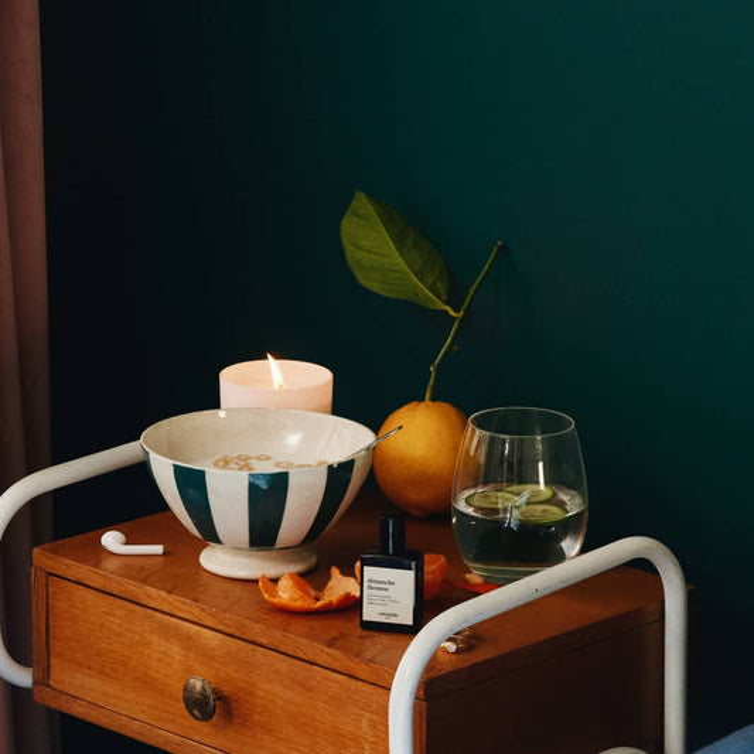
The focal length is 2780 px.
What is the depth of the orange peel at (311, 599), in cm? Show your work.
Opposite edges: (262, 597), (359, 583)
Physical size: about 5.7 cm
Apparent size = sqrt((359 - 262)^2 + (597 - 583)^2) = 98 px
Depth = focal length * physical size / apparent size = 2780 * 5.7 / 98 = 161.7 cm
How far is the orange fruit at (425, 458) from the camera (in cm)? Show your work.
Opposite edges: (419, 401), (419, 516)
Physical size: about 7.4 cm
Apparent size = 516 - 401 = 115 px
Depth = focal length * physical size / apparent size = 2780 * 7.4 / 115 = 178.9 cm
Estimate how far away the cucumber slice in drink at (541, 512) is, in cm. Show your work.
Opposite edges: (515, 514), (568, 512)
Physical size: about 3.1 cm
Apparent size = sqrt((568 - 515)^2 + (514 - 512)^2) = 53 px
Depth = focal length * physical size / apparent size = 2780 * 3.1 / 53 = 162.6 cm
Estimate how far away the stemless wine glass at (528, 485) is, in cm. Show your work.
Opposite edges: (508, 407), (508, 583)
Physical size: about 10.6 cm
Apparent size = 583 - 407 = 176 px
Depth = focal length * physical size / apparent size = 2780 * 10.6 / 176 = 167.4 cm
